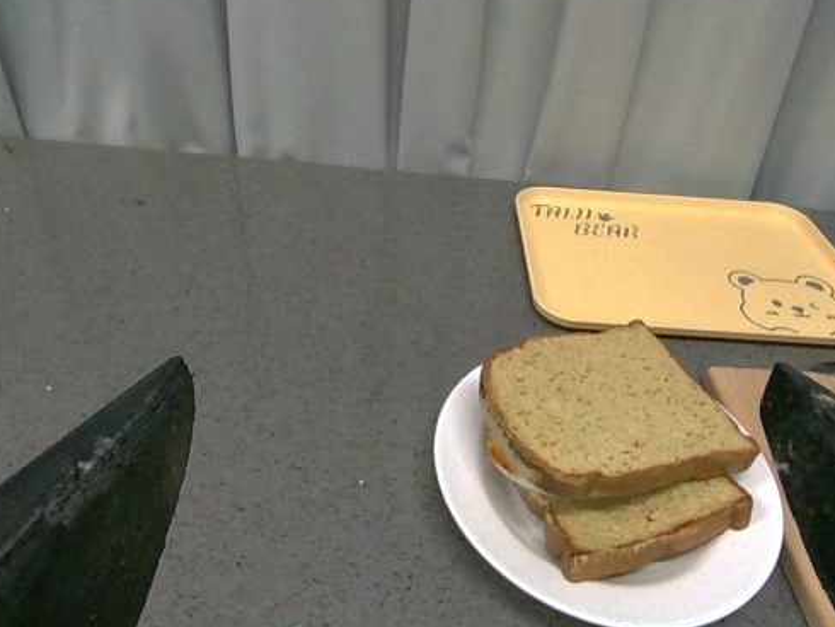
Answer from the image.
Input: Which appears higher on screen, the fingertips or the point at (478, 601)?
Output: The fingertips are higher in the picture.
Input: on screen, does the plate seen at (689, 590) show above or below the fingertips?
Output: The plate seen at (689, 590) appears below the fingertips in the camera image.
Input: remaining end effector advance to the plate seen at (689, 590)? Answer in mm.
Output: The forward distance from the fingertips along the gripper's axis to the plate seen at (689, 590) is 134 mm.
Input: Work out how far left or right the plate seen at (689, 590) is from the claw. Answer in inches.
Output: The lateral offset of the plate seen at (689, 590) from the gripper fingertips is 5.2 in right.
